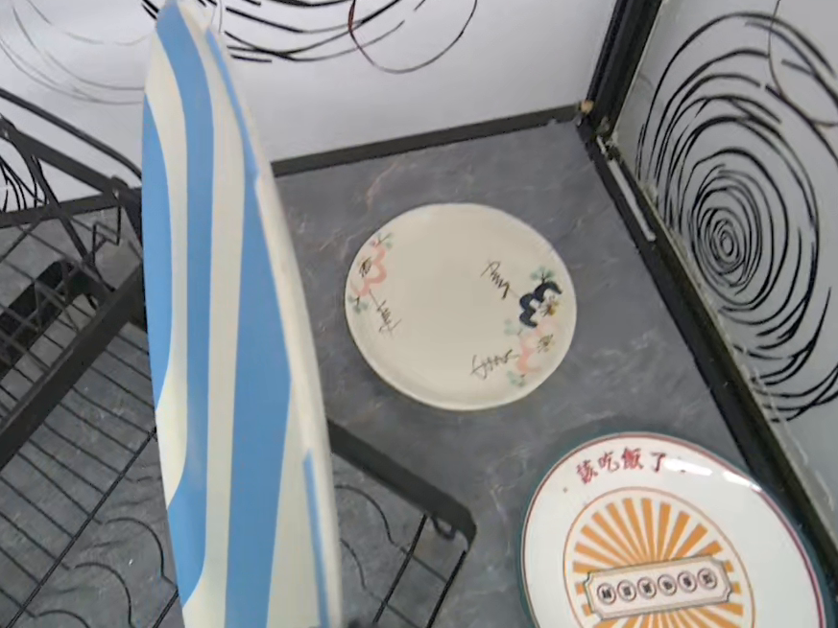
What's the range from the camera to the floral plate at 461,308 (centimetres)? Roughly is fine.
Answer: 57 centimetres
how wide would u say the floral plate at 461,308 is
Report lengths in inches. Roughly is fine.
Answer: 8 inches
